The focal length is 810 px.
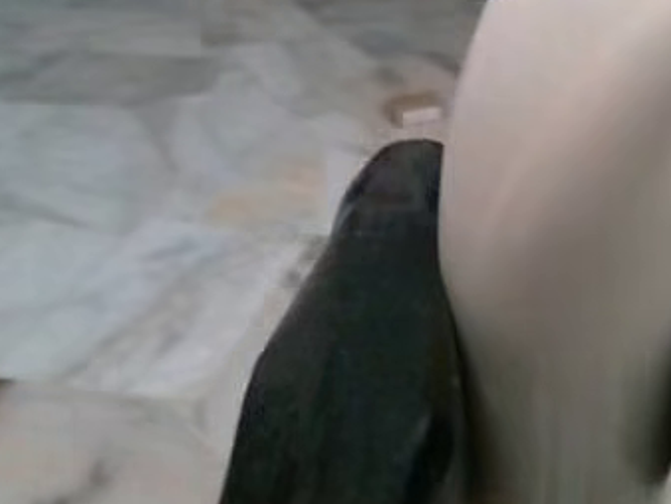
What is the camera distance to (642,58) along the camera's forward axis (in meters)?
0.073

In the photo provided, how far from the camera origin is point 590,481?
0.234 feet

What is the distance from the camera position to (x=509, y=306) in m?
0.061

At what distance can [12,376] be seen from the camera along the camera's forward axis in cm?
118.0

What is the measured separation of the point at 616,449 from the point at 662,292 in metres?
0.017

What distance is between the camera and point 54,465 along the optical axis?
105.5cm

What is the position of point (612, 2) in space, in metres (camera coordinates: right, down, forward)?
(0.027, -0.025, 0.075)

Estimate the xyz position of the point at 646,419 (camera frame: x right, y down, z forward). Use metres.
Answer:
(0.027, 0.015, 0.068)

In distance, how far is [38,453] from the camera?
107.0 centimetres

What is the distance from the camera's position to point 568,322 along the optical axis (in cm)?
6.0

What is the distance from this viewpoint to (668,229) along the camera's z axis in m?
0.059

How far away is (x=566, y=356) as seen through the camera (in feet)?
0.201

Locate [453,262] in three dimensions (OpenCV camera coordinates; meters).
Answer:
(0.009, 0.001, 0.064)
